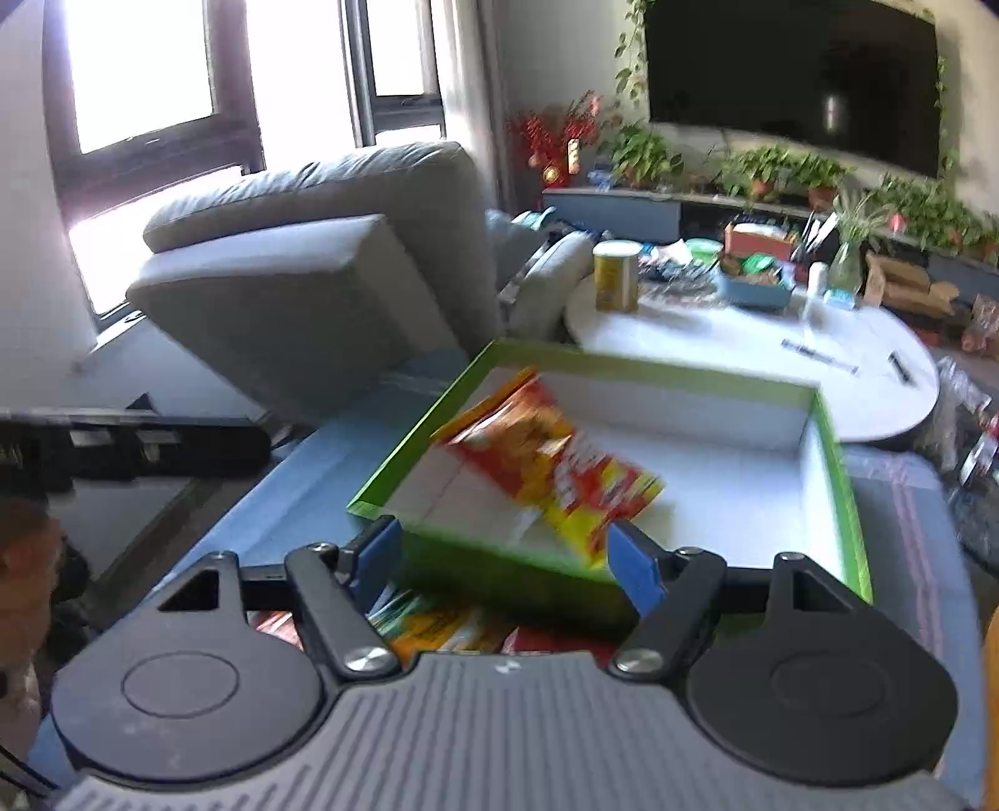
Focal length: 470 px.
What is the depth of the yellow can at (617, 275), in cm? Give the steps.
Real size ≈ 7.8 cm
Opposite edges: (593, 275), (638, 276)
Size in the image = √((638 - 593)² + (276 - 275)²) = 45 px
Depth = focal length × real size / size in the image = 470 × 7.8 / 45 = 81.5 cm
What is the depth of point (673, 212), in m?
1.852
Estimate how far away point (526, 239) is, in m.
0.699
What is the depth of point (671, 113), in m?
1.720
